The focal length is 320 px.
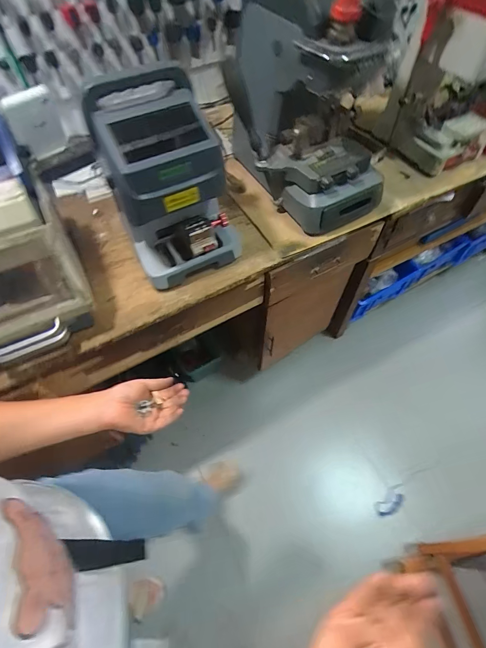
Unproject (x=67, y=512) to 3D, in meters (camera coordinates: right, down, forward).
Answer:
(-0.229, 0.246, 0.420)

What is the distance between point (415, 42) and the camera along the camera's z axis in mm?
774

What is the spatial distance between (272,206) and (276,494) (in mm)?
996

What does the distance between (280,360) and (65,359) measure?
38.26 inches

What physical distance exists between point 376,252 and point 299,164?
0.43 m

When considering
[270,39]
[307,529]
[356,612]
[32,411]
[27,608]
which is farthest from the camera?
[307,529]

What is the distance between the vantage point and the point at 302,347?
1.47m

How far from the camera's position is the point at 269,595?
3.373 feet

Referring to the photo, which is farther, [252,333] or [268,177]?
[252,333]

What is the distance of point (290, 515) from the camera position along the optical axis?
1.15 meters

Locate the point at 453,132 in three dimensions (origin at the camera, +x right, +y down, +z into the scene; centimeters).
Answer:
(54.4, -49.5, 83.6)

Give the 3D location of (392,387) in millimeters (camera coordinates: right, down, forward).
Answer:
(640, 271, 1385)

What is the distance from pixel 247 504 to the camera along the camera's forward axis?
45.95 inches

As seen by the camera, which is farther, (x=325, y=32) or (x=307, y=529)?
(x=307, y=529)

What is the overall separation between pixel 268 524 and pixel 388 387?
73.3 centimetres

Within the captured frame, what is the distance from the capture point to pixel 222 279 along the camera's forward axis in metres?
0.72

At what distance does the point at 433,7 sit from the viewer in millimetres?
694

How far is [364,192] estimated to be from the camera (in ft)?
2.49

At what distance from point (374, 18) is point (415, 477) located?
1.34m

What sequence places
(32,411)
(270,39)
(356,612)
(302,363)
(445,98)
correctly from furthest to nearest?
(302,363), (445,98), (270,39), (32,411), (356,612)

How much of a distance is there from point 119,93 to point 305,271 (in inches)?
20.92

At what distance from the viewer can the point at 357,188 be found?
0.75 meters

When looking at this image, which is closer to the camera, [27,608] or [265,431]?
[27,608]
